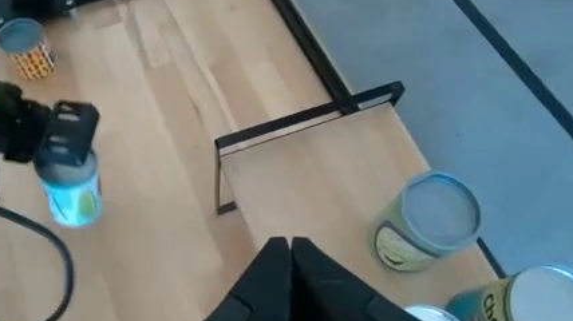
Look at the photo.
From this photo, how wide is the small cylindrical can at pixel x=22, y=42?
52 millimetres
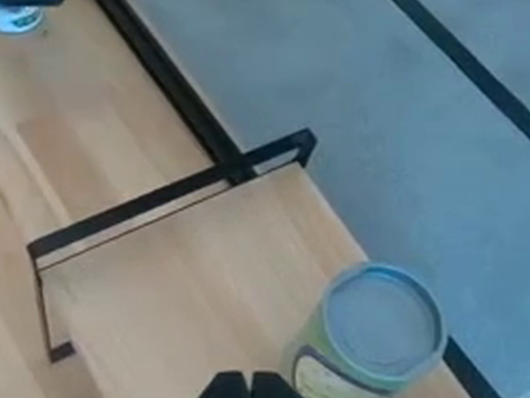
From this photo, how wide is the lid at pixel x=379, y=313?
62 millimetres
